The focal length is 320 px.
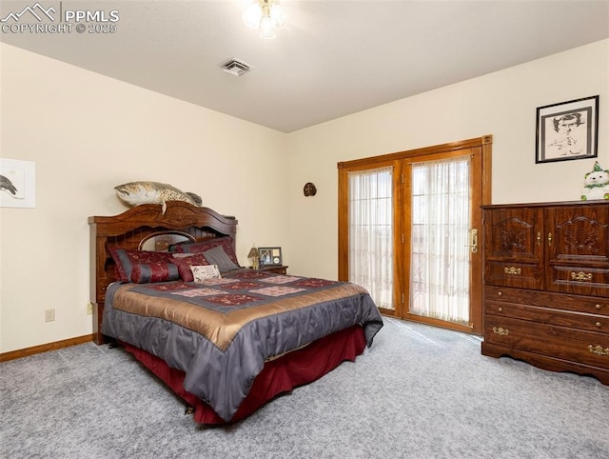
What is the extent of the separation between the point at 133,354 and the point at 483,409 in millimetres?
2699

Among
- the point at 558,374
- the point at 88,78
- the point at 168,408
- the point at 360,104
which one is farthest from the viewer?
the point at 360,104

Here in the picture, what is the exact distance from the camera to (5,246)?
273cm

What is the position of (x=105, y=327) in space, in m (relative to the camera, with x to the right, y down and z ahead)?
(-1.82, 0.89, 2.92)

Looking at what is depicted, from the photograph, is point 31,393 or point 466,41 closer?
point 31,393

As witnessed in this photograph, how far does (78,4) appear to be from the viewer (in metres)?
2.30

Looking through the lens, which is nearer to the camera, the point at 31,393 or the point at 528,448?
the point at 528,448

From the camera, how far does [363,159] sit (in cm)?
428

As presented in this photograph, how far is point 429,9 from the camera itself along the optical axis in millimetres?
2312

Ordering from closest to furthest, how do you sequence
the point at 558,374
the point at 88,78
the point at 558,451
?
the point at 558,451
the point at 558,374
the point at 88,78

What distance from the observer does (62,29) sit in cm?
257

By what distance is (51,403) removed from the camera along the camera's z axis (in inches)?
82.4

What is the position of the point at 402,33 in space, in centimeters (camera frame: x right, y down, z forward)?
(80, -159, 260)

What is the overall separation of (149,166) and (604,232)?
4.26 meters

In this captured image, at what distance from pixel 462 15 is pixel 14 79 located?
3736 millimetres

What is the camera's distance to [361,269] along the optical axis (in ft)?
14.3

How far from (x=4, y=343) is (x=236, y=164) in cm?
309

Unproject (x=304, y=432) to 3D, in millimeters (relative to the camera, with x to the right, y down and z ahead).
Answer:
(3, 1136, 1788)

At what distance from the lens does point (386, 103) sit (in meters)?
4.05

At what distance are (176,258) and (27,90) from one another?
1969mm

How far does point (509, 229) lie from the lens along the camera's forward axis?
2.75 meters

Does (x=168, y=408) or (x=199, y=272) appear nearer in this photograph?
(x=168, y=408)

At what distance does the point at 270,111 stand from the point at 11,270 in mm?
3238
